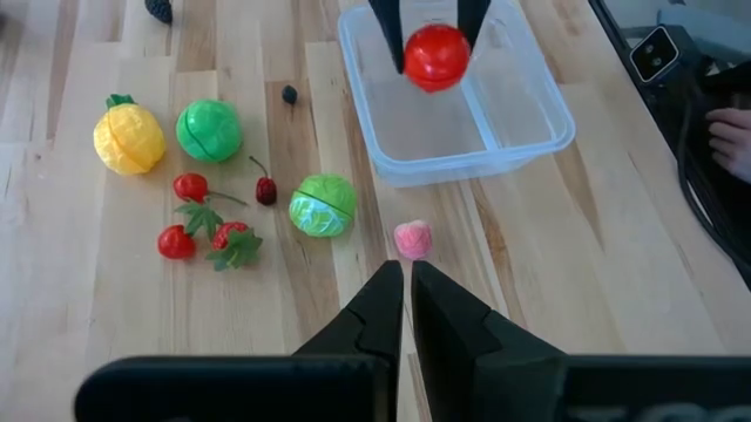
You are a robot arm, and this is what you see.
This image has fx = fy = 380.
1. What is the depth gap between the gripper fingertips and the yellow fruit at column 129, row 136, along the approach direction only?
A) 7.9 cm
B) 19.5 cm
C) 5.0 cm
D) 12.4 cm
B)
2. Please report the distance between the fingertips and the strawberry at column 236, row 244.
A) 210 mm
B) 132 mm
A)
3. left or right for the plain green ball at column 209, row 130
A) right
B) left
B)
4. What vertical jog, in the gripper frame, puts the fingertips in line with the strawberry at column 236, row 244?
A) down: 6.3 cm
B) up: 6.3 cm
A)
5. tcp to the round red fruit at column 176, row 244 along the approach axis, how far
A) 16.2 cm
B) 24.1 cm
A)
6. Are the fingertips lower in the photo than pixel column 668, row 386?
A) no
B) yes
A)
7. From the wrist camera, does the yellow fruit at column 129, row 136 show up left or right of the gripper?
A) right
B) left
B)
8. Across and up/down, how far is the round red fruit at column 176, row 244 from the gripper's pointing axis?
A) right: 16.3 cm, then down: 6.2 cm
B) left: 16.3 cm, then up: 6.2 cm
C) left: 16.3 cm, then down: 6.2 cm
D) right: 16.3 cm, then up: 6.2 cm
C)
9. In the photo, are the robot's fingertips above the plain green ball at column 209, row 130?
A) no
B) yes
A)
